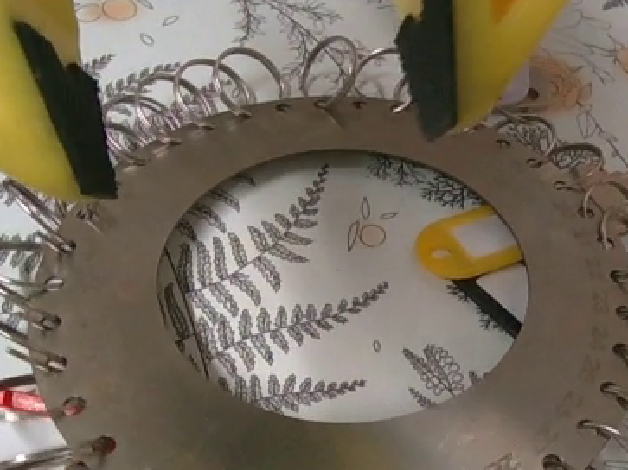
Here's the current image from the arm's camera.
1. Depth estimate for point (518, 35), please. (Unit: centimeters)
The camera is 6.5 centimeters from point (518, 35).
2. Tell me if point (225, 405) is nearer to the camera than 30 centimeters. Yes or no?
yes
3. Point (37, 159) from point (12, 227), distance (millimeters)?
That's roughly 126 millimeters.
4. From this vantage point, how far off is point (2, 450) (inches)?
5.7 inches or so.
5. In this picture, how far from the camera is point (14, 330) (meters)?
Approximately 0.160 meters.
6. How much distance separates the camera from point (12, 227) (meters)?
Estimated at 0.181 meters.
